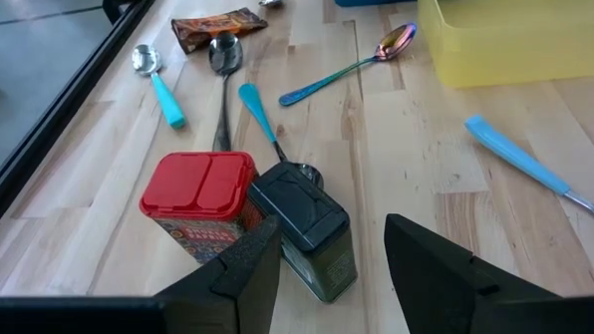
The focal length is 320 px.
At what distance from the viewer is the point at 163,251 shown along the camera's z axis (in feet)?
0.859

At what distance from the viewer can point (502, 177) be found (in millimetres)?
245

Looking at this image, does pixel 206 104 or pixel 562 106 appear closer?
pixel 562 106

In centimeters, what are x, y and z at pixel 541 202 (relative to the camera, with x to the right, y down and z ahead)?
(17.6, 2.6, 22.6)

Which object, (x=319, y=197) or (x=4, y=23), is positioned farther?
(x=4, y=23)

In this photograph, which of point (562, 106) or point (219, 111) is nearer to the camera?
point (562, 106)

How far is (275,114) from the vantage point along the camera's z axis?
1.121 ft

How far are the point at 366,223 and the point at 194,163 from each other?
13.2cm

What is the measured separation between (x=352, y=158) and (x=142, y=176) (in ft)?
0.676

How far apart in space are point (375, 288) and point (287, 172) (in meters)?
0.101

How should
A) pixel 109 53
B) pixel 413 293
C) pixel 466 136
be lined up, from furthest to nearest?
pixel 109 53
pixel 466 136
pixel 413 293

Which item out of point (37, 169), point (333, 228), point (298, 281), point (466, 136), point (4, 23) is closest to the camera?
point (333, 228)

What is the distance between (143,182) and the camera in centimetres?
31.5

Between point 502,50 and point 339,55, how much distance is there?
0.173m

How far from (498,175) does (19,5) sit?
4.916 metres

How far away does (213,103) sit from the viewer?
37.4 cm

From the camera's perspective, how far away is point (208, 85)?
399mm

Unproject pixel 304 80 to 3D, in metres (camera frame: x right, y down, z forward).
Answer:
(0.009, -0.099, 0.368)

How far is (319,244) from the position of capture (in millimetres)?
153

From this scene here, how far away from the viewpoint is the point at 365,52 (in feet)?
1.250

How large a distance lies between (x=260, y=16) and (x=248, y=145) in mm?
264

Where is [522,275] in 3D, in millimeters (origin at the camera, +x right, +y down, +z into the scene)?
(144, 69, 200)

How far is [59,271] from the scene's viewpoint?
0.269 m
